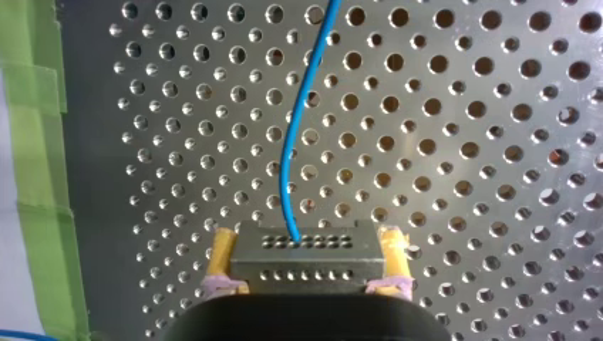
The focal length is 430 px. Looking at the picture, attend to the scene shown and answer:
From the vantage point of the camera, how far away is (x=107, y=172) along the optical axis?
26.0 cm

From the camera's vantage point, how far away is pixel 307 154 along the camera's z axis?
0.228 m

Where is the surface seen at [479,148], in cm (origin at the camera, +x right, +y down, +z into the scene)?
(8.5, -1.6, 20.7)

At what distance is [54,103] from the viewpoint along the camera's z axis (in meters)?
0.252

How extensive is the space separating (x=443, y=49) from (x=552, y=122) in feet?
0.197

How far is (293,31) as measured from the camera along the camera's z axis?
0.681 ft

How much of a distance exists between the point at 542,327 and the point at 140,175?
241mm

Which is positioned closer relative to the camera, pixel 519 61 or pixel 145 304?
pixel 519 61

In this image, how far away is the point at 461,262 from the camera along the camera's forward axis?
0.229 m

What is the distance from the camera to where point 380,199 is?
0.227 metres

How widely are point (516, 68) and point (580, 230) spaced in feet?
0.281

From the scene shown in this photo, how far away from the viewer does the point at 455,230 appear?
22.4 centimetres

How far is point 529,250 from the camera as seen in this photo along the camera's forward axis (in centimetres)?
21.7

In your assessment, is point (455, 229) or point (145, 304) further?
point (145, 304)

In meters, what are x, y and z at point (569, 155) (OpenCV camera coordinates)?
(0.123, -0.013, 0.199)

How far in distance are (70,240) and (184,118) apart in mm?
125
